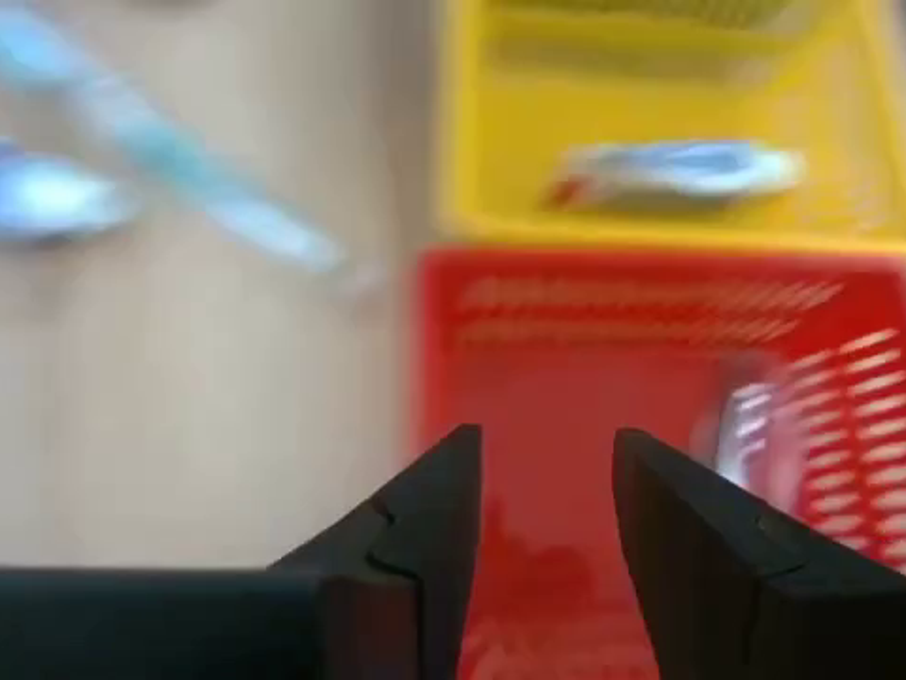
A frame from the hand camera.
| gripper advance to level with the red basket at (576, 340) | 0.11 m |
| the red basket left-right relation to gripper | right |
